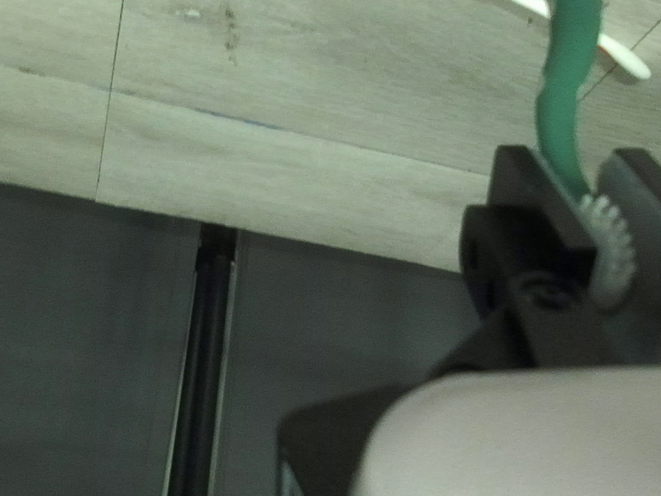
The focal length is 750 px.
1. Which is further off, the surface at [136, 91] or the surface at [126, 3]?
The surface at [136, 91]
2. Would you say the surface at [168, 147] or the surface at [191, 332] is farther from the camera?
The surface at [191, 332]
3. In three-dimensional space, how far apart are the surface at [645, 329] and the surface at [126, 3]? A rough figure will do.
39 cm
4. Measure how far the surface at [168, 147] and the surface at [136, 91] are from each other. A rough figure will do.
7 cm
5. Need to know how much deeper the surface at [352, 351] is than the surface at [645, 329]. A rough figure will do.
62 cm
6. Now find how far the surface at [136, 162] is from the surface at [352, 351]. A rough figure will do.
30 cm
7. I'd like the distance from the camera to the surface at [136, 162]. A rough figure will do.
60 cm
